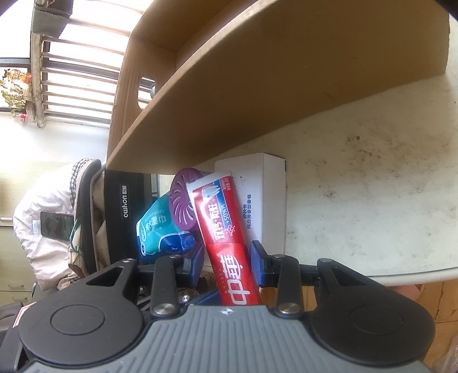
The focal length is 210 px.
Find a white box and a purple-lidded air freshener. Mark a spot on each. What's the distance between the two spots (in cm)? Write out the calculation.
White box: at (260, 174), depth ≈ 16.8 cm
Purple-lidded air freshener: at (183, 217), depth ≈ 21.9 cm
Offset in the image plane ≈ 8.2 cm
Depth offset = 21.9 − 16.8 = 5.1 cm
Total distance = √(offset in the image plane² + depth offset²) = √(8.2² + 5.1²) = 9.7 cm
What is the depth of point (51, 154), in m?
0.57
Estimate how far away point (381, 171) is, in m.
0.13
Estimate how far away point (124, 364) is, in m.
0.03
